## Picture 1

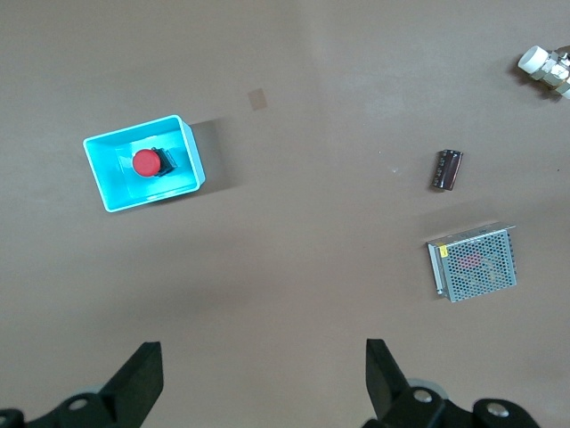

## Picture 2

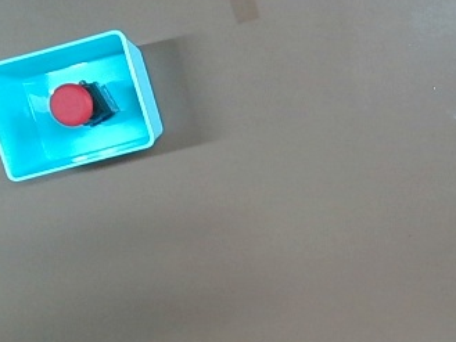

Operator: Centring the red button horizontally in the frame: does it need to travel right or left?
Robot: Right.
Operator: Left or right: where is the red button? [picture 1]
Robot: Left.
